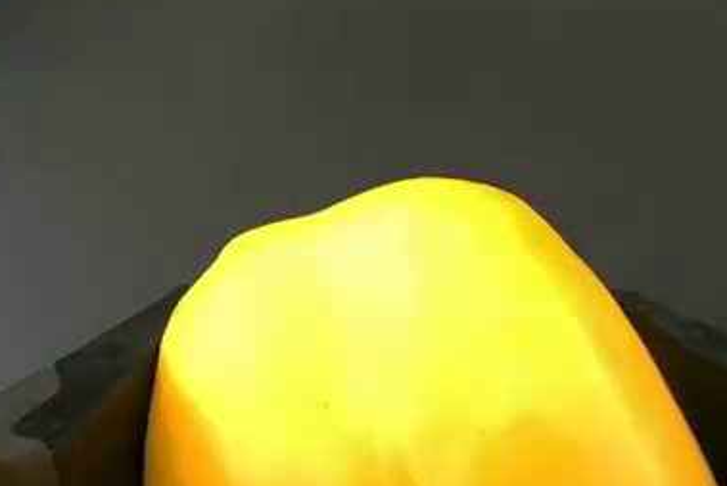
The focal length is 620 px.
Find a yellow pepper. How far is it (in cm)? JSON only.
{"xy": [413, 400], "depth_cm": 6.7}
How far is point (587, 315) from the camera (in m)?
0.072
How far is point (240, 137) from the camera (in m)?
0.192
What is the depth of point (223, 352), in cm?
7.3
